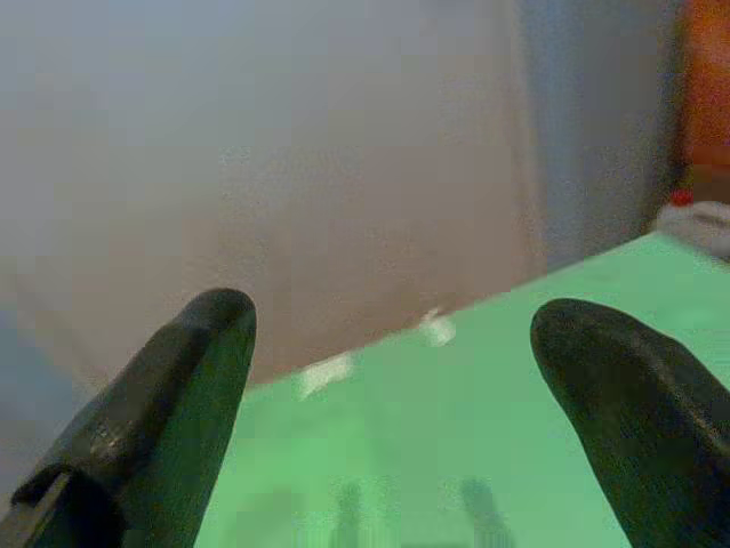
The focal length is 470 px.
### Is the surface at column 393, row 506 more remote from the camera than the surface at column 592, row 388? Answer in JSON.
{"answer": true}

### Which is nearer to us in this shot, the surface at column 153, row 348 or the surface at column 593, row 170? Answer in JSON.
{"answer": "surface at column 153, row 348"}

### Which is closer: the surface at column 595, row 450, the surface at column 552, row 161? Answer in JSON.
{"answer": "surface at column 595, row 450"}

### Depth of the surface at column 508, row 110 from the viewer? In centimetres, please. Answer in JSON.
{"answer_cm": 84.1}

